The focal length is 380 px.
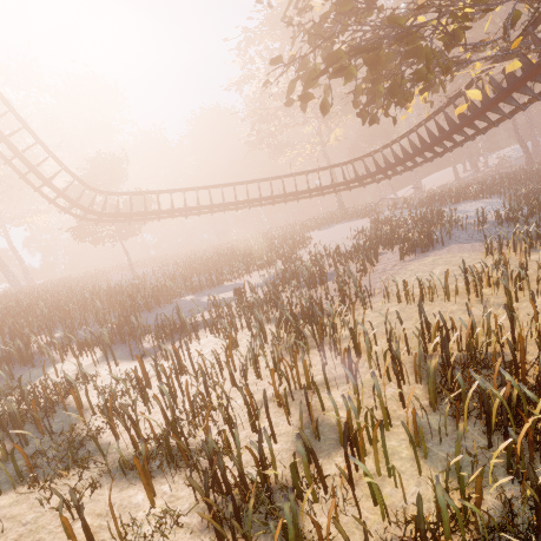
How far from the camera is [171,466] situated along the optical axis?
23.3ft

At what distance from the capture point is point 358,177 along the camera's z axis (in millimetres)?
26660

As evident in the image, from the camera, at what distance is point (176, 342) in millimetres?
14013

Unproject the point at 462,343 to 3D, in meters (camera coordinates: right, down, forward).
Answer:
(4.73, 1.81, 8.93)

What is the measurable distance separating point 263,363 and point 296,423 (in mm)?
3267

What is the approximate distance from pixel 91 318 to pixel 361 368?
16.5 meters

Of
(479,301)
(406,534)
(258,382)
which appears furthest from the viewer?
(479,301)

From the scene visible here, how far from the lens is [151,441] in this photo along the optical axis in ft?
26.5

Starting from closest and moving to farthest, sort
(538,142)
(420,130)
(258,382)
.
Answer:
1. (258,382)
2. (538,142)
3. (420,130)

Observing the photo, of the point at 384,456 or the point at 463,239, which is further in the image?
the point at 463,239

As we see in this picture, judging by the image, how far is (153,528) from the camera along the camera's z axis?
569 cm

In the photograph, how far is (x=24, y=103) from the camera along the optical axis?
2295 inches

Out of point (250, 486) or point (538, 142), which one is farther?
point (538, 142)

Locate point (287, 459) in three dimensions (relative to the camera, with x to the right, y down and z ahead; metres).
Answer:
(0.31, 3.36, 6.47)

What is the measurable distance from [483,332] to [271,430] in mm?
5965

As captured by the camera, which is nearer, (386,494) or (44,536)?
(386,494)

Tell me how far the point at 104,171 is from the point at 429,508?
3684 cm

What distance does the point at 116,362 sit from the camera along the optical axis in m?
12.8

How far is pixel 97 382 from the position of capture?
38.8 feet

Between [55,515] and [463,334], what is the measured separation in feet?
31.4

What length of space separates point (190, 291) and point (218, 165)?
198 feet

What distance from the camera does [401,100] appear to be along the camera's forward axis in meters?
12.7

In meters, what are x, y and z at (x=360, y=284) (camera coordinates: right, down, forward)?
(3.19, 0.54, 13.13)
